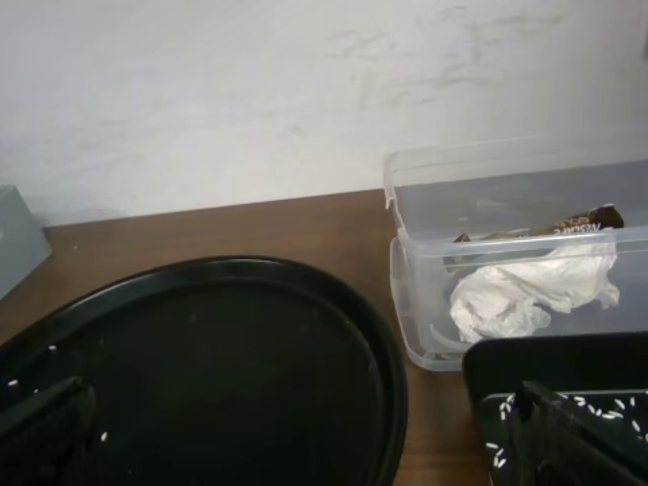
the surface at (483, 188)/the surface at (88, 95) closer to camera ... The surface at (483, 188).
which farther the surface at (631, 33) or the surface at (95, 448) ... The surface at (631, 33).
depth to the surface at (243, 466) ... 27.1 centimetres.
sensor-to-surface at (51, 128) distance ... 60.2 centimetres.
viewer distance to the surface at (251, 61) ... 54.5 centimetres.
